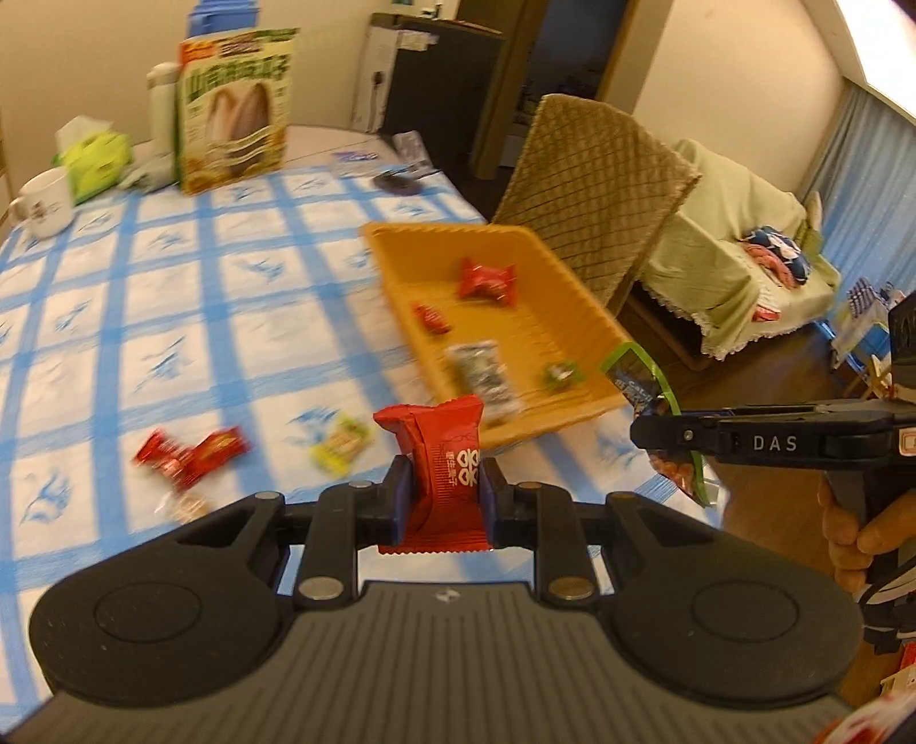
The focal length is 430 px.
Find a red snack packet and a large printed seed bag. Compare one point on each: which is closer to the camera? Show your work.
Red snack packet: at (440, 440), depth ≈ 15.2 cm
Large printed seed bag: at (236, 76), depth ≈ 45.4 cm
Comparison: 15.2 < 45.4
Closer: red snack packet
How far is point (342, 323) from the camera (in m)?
0.41
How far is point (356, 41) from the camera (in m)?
1.03
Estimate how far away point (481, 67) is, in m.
0.96
